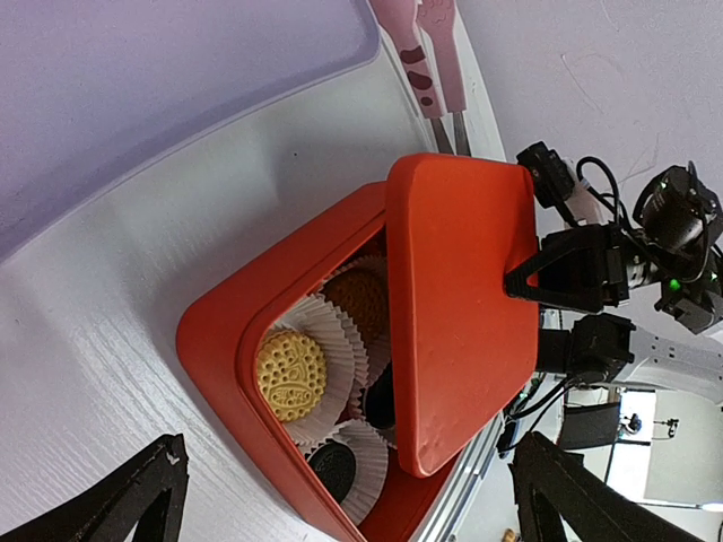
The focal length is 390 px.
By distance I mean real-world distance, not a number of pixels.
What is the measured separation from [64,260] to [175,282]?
0.168 feet

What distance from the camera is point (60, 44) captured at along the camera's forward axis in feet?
0.357

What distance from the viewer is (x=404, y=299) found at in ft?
0.594

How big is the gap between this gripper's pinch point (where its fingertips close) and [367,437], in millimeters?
142

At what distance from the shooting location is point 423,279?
7.29 inches

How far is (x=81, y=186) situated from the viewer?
124 mm

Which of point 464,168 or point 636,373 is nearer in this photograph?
point 464,168

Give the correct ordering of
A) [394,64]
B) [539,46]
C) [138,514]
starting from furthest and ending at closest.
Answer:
[539,46] → [394,64] → [138,514]

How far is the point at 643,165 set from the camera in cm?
42.7

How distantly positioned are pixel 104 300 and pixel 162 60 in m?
0.110

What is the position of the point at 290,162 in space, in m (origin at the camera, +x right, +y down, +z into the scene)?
(-0.034, -0.058, 0.210)

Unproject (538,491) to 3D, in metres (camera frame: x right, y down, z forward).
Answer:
(0.047, 0.057, 0.077)

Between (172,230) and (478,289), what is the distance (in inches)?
6.79

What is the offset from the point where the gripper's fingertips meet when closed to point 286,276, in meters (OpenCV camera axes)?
(-0.025, -0.048, 0.059)

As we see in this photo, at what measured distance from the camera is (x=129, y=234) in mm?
142

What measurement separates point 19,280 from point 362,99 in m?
0.236

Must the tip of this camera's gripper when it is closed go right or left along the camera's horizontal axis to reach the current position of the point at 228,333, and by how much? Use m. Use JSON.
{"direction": "left", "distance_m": 0.043}

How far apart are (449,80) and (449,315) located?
0.226m

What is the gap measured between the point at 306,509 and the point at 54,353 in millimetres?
150

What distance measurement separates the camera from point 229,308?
143mm

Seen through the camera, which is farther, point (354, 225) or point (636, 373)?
point (636, 373)

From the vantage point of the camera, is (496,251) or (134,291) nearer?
(134,291)

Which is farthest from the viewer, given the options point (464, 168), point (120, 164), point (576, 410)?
point (576, 410)

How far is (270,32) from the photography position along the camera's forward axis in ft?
0.632

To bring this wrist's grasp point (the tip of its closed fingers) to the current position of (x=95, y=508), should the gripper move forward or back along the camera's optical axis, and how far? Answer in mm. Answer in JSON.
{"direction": "back", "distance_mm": 40}

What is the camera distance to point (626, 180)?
45.2cm

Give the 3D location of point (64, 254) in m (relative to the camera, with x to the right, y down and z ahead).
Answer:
(-0.111, -0.004, 0.121)
